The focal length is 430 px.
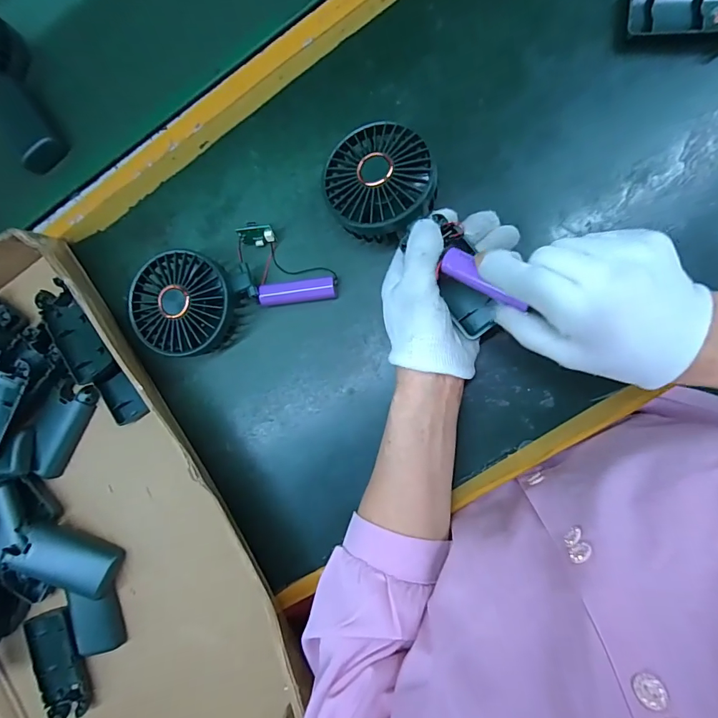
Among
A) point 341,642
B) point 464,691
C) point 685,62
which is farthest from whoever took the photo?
point 685,62

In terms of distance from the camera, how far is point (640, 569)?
0.211 m

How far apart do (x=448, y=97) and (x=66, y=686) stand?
24.62 inches

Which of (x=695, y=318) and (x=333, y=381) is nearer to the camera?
(x=695, y=318)

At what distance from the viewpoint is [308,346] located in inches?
14.85

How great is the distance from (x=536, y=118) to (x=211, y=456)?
1.309 ft

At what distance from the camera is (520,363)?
34.7 cm

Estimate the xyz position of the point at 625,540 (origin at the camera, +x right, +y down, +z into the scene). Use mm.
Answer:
(140, 95, 225)

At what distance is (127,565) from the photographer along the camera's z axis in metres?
0.392

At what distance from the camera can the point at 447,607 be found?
0.871 feet

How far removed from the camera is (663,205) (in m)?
0.331

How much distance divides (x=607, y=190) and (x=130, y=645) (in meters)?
0.571

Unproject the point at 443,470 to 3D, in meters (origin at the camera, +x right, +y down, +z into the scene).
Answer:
(0.063, 0.083, 0.319)

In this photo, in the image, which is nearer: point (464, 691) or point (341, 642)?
point (464, 691)

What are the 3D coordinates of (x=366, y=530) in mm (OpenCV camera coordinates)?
(5, 130, 325)

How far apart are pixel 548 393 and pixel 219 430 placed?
11.21 inches

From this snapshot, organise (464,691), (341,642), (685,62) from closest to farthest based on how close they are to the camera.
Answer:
1. (464,691)
2. (341,642)
3. (685,62)

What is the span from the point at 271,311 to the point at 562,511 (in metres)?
0.274

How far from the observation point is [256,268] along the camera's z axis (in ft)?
1.253

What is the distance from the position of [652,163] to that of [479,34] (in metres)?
0.176

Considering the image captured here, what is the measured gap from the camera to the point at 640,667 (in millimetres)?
183

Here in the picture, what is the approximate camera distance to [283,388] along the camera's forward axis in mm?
378
